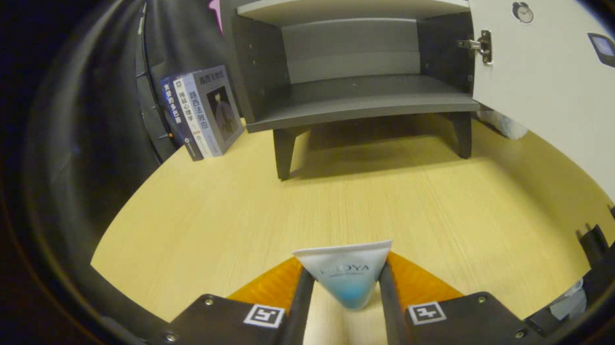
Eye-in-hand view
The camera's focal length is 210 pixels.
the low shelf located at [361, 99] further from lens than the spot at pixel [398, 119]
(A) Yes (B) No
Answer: (B) No
